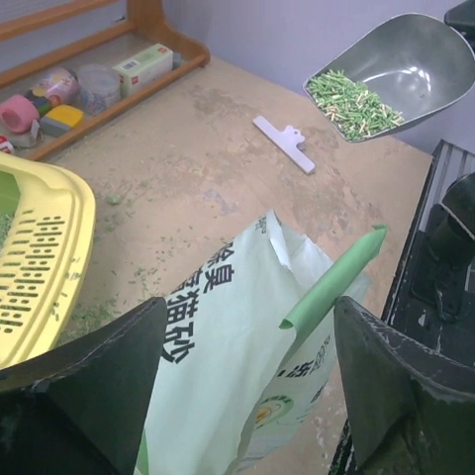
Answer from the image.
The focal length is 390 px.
Prompt: For the quickest grab of the litter box at <21, 311>, should the gripper parked at the right or left edge of the picture be used?
(A) right
(B) left
Response: B

Prompt: If the litter box at <21, 311> were knocked straight sideways toward the closer of the photo's left and right edges, which edge would it head for, left or right?
(A) right
(B) left
Response: B

